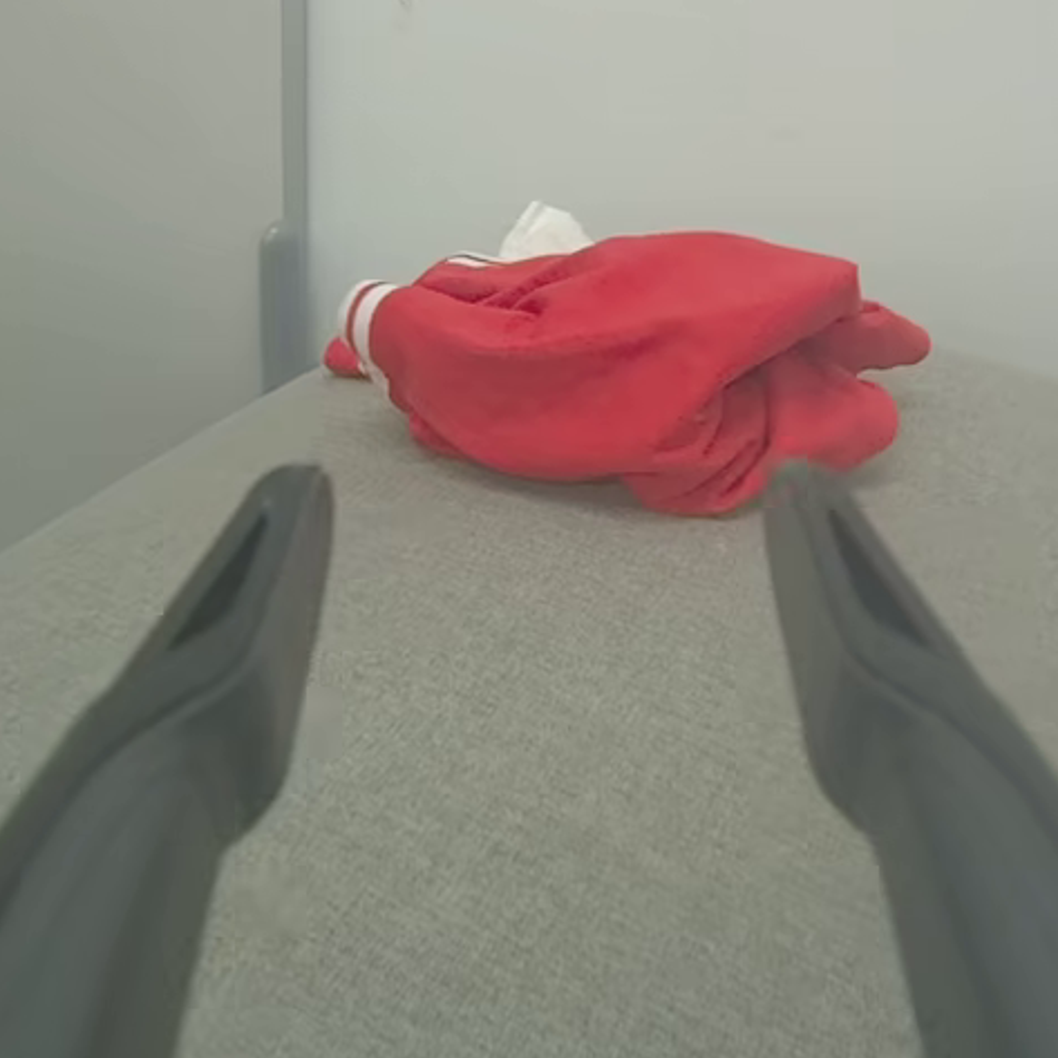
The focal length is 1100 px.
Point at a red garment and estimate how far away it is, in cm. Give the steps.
Position in the image: (647, 361)
Edges: (357, 291), (895, 419)
Apparent size = sqrt((895 - 357)^2 + (419 - 291)^2) = 553 px
Actual size ≈ 19.4 cm
Distance from the camera = focal length * actual size / apparent size = 1100 * 19.4 / 553 = 38.6 cm
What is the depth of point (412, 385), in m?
0.375
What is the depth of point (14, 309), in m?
0.709
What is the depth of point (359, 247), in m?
0.938
